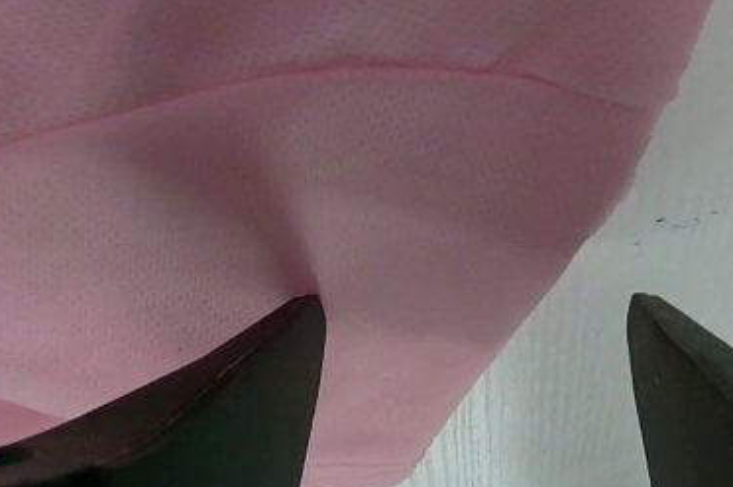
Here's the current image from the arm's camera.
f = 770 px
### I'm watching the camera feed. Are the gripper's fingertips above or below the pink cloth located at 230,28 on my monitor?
below

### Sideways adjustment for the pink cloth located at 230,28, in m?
0.04 meters to the left

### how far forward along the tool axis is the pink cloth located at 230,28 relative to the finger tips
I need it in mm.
23 millimeters

